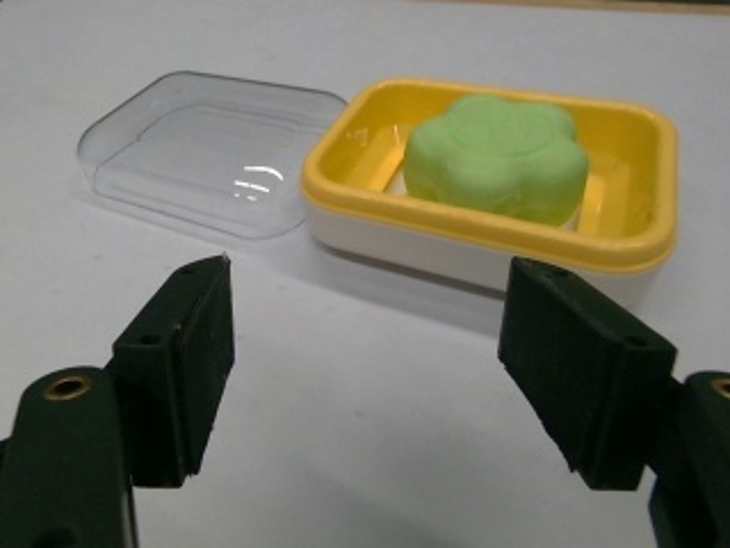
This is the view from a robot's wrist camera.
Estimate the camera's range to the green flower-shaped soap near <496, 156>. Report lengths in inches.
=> 6.8
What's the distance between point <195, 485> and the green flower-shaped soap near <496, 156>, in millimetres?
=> 143
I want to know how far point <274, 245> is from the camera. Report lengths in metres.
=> 0.214
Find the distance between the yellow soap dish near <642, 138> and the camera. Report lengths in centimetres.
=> 20.5
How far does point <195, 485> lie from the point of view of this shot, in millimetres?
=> 145
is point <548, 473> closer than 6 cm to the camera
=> nope
